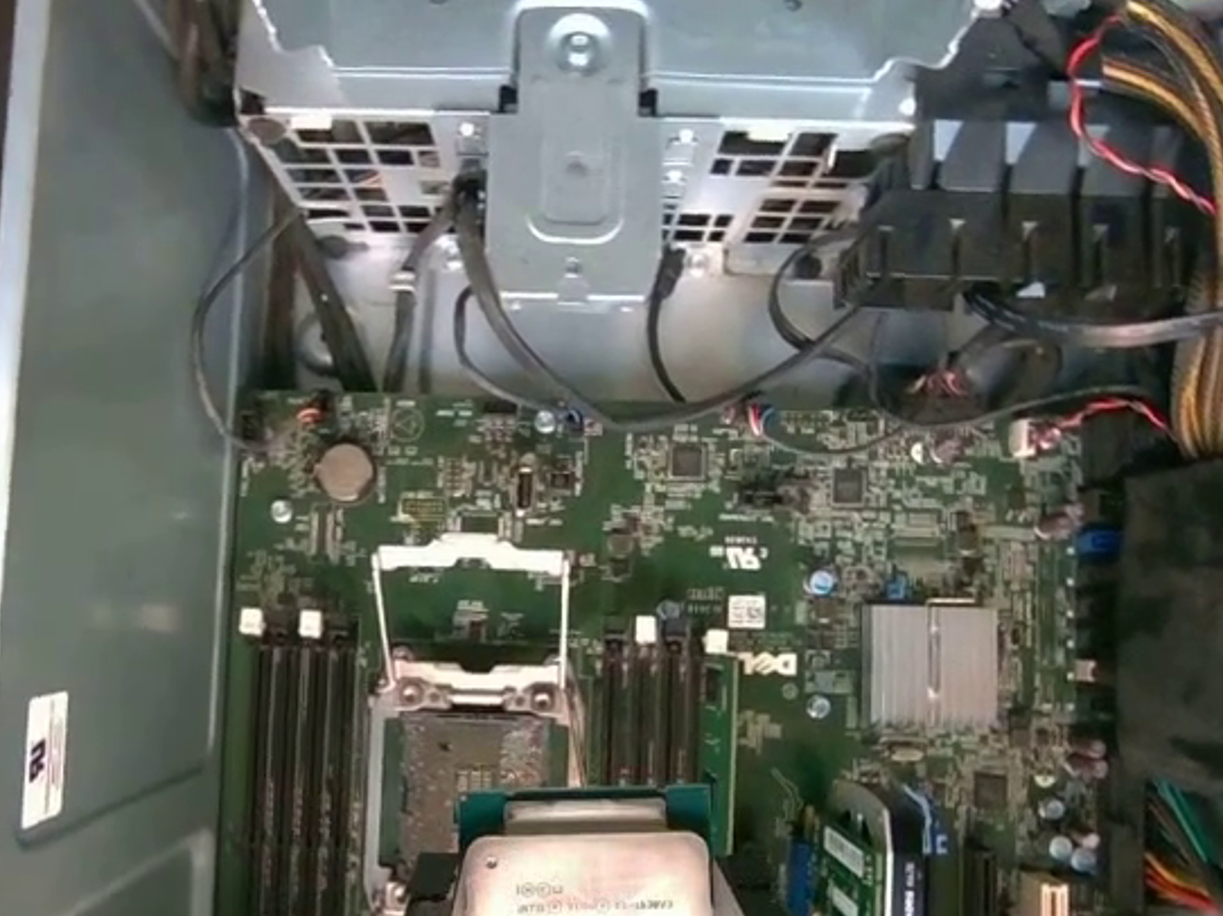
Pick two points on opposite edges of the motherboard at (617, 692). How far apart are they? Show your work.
Physical size ~ 30.2 cm
Edges: (227, 679), (1075, 709)
Apparent size = sqrt((1075 - 227)**2 + (709 - 679)**2) = 849 px
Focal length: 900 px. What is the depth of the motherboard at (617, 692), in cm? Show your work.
Distance from the camera = focal length * physical size / apparent size = 900 * 30.2 / 849 = 32.0 cm
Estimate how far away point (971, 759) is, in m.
0.314
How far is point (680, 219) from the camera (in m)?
0.316
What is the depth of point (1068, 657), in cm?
31.6
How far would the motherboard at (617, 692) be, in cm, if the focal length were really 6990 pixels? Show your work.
Distance from the camera = focal length * physical size / apparent size = 6990 * 30.2 / 849 = 248.6 cm
